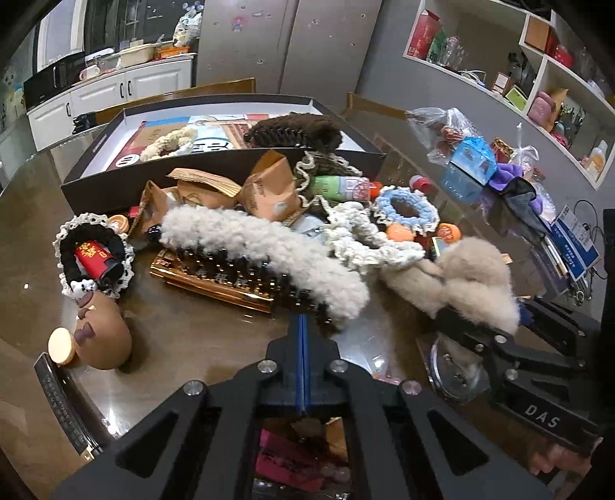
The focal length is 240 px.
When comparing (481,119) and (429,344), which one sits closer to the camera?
(429,344)

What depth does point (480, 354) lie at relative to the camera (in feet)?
0.321

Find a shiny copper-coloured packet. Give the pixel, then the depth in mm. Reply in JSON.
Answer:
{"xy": [215, 281], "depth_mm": 130}

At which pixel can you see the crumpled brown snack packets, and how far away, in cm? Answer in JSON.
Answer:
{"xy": [231, 189], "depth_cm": 14.2}

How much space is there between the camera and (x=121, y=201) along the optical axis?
0.154 metres

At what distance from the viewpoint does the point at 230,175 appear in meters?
0.179

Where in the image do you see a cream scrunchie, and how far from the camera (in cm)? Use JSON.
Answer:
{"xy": [169, 142], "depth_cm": 20.5}

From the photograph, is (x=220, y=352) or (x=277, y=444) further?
(x=220, y=352)

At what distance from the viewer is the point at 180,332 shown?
0.120 metres

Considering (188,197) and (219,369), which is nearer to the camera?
(219,369)

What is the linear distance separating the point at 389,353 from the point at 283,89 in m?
1.301

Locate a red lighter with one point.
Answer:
[96, 258]

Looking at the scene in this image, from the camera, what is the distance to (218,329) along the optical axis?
12.6cm

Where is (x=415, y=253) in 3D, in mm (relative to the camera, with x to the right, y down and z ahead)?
(73, -3, 141)

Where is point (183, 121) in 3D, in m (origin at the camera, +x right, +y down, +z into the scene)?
(-0.170, -0.196, 0.267)

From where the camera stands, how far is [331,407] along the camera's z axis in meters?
0.067

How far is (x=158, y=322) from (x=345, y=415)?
11.5 centimetres

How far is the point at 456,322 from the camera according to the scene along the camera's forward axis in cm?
11.6

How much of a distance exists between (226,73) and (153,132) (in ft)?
3.131

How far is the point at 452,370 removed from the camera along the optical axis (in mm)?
126

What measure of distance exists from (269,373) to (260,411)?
15mm
